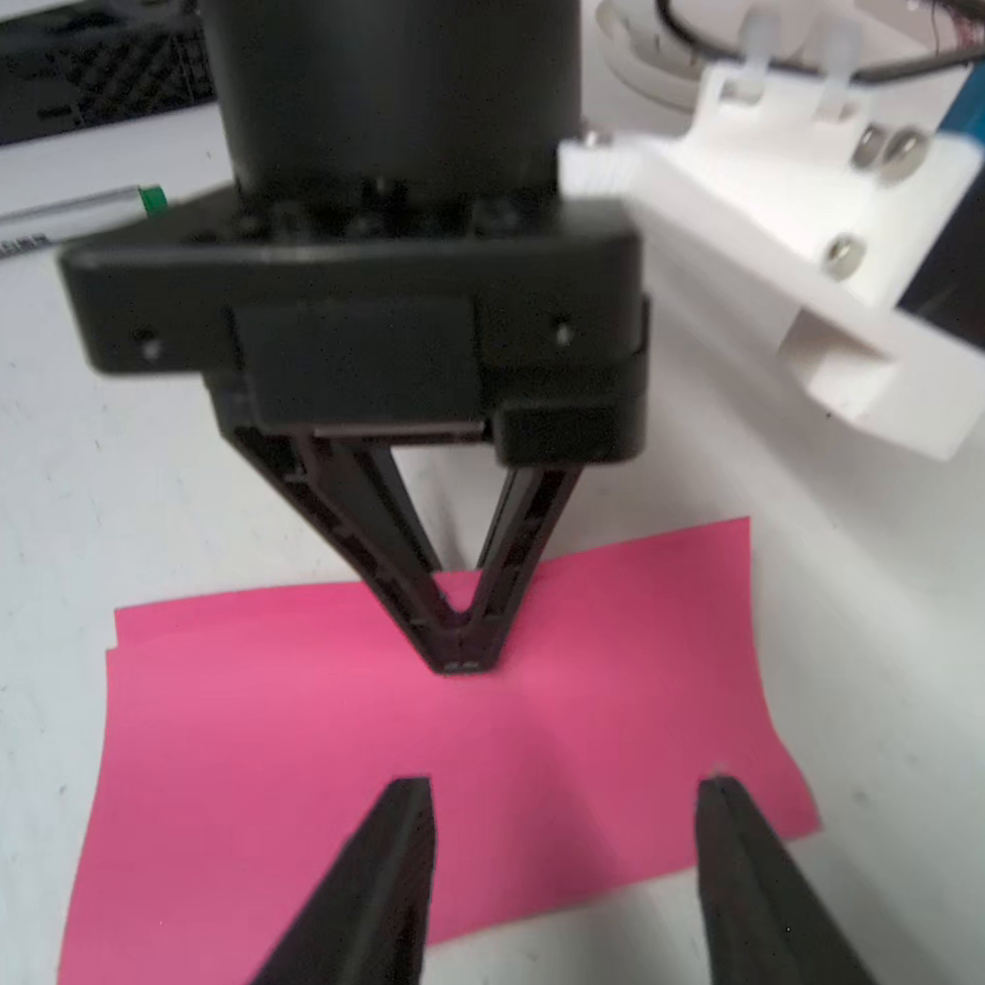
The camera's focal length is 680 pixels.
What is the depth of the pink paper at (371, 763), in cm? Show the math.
True span: about 14.9 cm
Edge pixels: (88, 832), (757, 671)
Span in the image = sqrt((757 - 88)^2 + (832 - 671)^2) = 688 px
Depth = focal length * true span / span in the image = 680 * 14.9 / 688 = 14.7 cm
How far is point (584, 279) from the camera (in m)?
0.075
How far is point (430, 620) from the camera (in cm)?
14.2
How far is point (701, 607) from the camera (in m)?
0.182
